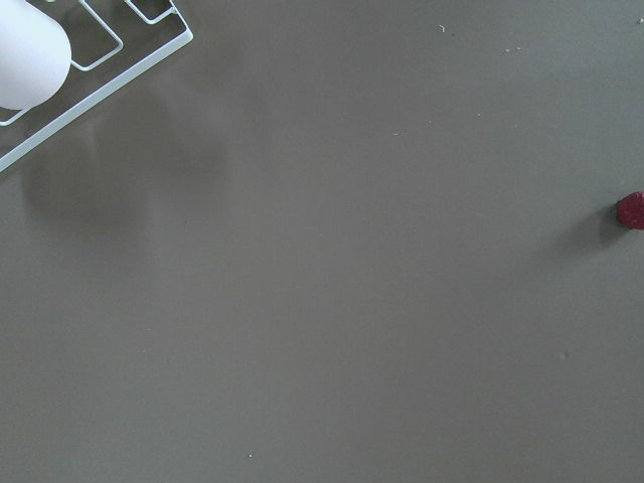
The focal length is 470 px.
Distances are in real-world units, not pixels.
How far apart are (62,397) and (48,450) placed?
1.80 inches

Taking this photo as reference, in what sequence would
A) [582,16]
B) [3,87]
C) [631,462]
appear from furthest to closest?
[582,16]
[631,462]
[3,87]

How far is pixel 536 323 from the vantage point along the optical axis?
0.393 metres

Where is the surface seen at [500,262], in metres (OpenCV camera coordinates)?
(0.152, 0.015, 0.399)

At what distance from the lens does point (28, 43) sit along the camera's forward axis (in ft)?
1.024

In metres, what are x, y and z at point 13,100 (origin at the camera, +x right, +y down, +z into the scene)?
(-0.218, -0.102, 0.328)

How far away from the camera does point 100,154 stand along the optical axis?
0.421 m

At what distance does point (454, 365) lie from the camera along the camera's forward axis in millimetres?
393

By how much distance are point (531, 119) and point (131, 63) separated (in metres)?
0.360

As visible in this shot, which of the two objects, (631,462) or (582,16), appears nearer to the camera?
(631,462)

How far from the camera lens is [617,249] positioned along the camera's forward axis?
1.299 feet

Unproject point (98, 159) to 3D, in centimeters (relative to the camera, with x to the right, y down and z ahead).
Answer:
(-20.2, -7.6, 42.0)

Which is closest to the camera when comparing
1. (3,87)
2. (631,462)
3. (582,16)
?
(3,87)

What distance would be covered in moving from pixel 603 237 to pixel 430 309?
15.9cm

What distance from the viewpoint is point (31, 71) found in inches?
12.58

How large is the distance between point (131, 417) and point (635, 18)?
1.846 feet

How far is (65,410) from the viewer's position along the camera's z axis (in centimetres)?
40.3

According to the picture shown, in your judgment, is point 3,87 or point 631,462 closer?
point 3,87

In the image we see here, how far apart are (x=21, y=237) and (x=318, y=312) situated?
10.77 inches

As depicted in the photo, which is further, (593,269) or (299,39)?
(299,39)

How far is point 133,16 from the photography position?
1.400ft

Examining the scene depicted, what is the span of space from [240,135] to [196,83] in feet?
0.209

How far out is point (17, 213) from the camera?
419mm
